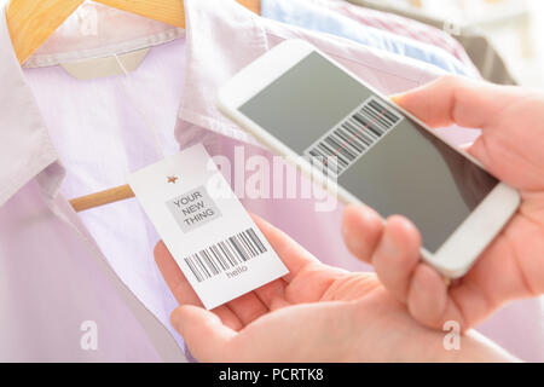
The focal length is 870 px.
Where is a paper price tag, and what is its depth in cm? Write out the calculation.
Position in the image: (206, 226)
Opposite edges: (157, 162), (252, 289)
Size in the image = sqrt((252 - 157)^2 + (289 - 162)^2) = 159 px
Actual size: about 7.9 cm
Depth = focal length * actual size / size in the image = 870 * 7.9 / 159 = 43.2 cm
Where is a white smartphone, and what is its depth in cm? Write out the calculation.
Position in the image: (370, 151)
Opposite edges: (244, 69), (496, 234)
Size in the image = sqrt((496 - 244)^2 + (234 - 69)^2) = 301 px
Actual size: about 13.4 cm
Depth = focal length * actual size / size in the image = 870 * 13.4 / 301 = 38.7 cm
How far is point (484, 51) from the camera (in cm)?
51.2
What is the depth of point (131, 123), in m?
0.488
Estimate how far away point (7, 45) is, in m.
0.424
